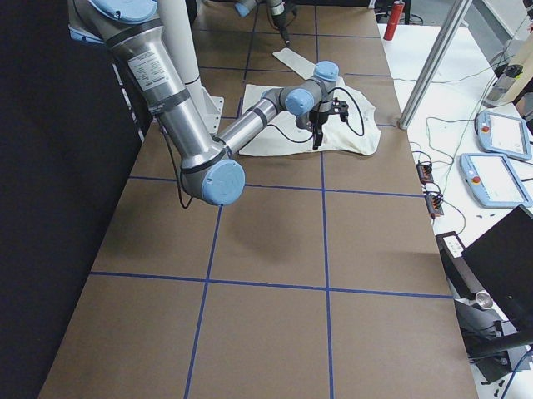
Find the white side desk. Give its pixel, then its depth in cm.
(440, 122), 161.8 cm
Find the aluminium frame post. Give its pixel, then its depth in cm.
(453, 20), 103.5 cm
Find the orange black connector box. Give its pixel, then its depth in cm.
(424, 170), 138.0 cm
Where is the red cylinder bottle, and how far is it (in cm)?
(396, 12), 194.8 cm
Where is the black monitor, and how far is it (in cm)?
(502, 258), 86.3 cm
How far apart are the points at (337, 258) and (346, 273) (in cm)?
5.6
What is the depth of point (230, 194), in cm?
74.7
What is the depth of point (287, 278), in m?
1.030
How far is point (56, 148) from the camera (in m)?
0.893
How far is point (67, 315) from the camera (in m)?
0.993
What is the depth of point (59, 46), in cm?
86.9
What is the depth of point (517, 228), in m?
0.798
